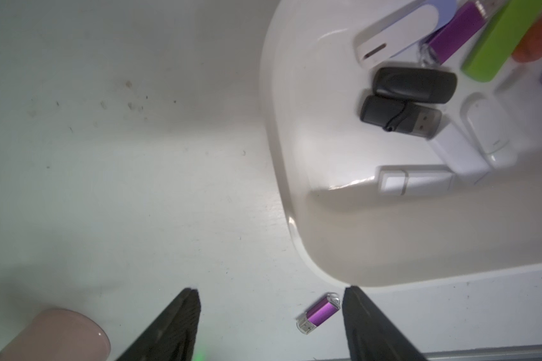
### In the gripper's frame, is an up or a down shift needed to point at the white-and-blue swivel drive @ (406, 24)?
up

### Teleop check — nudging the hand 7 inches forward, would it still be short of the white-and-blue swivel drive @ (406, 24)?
no

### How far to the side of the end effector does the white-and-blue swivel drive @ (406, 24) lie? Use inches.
3.5 inches right

